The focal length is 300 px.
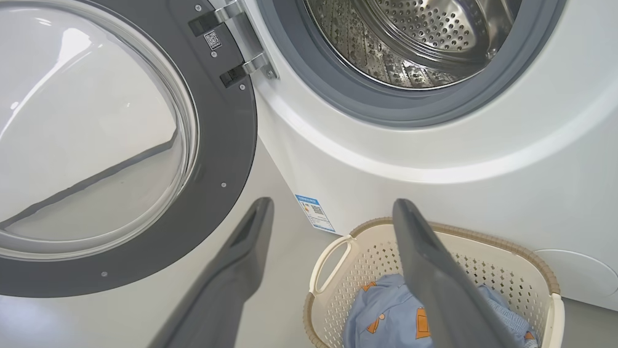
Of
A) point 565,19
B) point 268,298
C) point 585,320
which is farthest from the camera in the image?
point 268,298

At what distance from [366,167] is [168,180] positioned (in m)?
0.282

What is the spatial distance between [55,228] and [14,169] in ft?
0.268

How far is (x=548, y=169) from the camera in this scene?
0.292m

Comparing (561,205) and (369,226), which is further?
(369,226)

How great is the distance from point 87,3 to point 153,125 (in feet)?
0.463

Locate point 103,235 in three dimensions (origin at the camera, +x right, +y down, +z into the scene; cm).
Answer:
(-27.2, 8.1, 40.8)

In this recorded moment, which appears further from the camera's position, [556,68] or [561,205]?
[561,205]

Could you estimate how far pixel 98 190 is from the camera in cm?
38.8

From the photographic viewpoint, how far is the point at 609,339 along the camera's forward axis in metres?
0.354

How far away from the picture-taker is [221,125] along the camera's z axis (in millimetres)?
438

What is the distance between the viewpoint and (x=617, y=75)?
0.222 meters

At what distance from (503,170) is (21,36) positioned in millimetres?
522

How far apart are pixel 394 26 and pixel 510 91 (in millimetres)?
433

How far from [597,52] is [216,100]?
1.339ft

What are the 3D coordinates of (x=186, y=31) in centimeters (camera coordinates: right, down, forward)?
(-15.2, -17.6, 38.5)

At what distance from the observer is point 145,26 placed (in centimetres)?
36.1

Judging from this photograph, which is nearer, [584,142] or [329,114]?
[584,142]

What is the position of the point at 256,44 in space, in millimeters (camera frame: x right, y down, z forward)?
(-75, -184, 439)

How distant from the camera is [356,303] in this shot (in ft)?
1.596

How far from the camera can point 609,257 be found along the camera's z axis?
31.2 centimetres

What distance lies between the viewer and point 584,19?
0.721ft

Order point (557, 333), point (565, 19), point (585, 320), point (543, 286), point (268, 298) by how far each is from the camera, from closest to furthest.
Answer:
point (565, 19), point (557, 333), point (543, 286), point (585, 320), point (268, 298)
